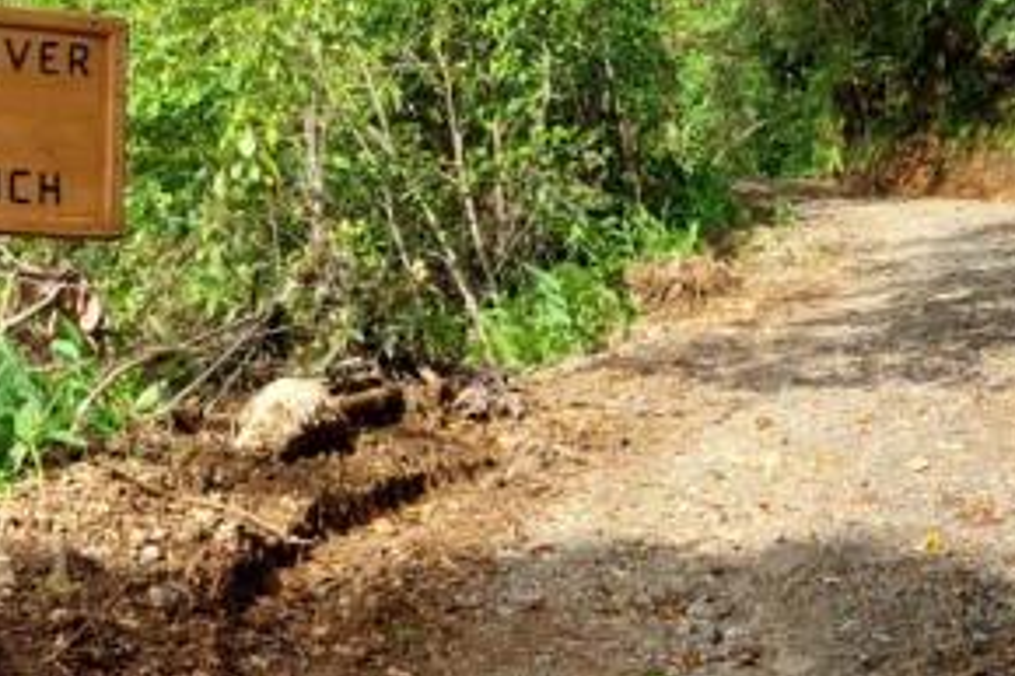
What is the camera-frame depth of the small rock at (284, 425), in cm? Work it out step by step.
Edges: (235, 423), (348, 423)
True size parallel to the image plane ≈ 36.1 cm
Size in pixels = 348 - 235 = 113 px
Focal length ≈ 1690 px
Distance = focal length * true size / size in pixels = 1690 * 36.1 / 113 = 539.9 cm
